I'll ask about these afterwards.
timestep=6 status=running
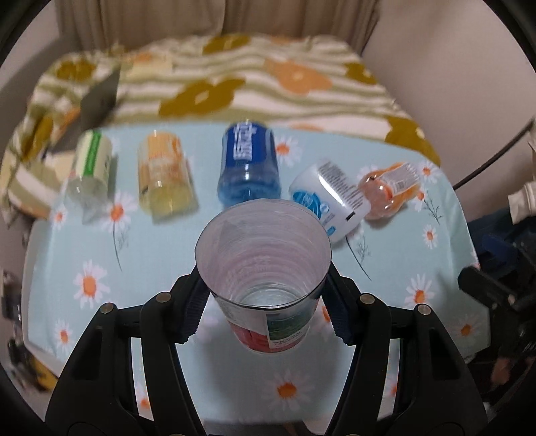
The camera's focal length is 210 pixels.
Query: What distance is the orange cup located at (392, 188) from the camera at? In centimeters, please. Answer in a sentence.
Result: The orange cup located at (392, 188) appears at a camera distance of 21.8 cm.
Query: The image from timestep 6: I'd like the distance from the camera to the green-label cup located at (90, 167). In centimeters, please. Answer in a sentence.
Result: The distance between the lens and the green-label cup located at (90, 167) is 17.7 cm.
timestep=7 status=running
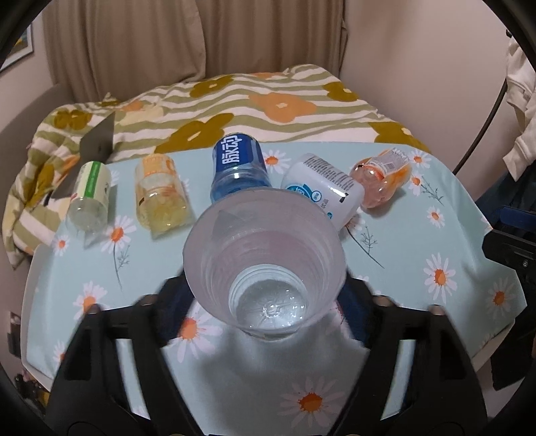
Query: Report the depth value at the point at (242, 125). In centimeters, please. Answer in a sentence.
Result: Along the camera's viewing axis, the point at (242, 125) is 64.9 cm out.
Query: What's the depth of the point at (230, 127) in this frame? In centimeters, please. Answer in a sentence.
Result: Relative to the camera, the point at (230, 127) sits at a depth of 64.7 cm.
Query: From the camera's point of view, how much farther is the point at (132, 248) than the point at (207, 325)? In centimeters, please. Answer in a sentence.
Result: The camera's distance to the point at (132, 248) is greater than its distance to the point at (207, 325) by 4.7 cm.
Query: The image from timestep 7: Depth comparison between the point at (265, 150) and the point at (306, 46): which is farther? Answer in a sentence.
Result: Of the point at (265, 150) and the point at (306, 46), the one sitting further away is the point at (306, 46).
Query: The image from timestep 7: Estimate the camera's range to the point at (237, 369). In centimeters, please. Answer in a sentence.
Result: The depth at the point at (237, 369) is 13.3 cm.
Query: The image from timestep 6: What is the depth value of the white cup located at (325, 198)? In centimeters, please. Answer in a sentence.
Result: Measured from the camera, the white cup located at (325, 198) is 20.9 cm away.
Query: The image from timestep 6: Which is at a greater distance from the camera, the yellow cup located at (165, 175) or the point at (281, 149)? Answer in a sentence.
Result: Comparing how far the yellow cup located at (165, 175) and the point at (281, 149) are from the camera, the farther is the point at (281, 149).
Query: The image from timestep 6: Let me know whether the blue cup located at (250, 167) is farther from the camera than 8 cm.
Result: yes
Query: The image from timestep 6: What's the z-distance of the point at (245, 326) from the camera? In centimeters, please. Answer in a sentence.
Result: Relative to the camera, the point at (245, 326) sits at a depth of 8.5 cm.
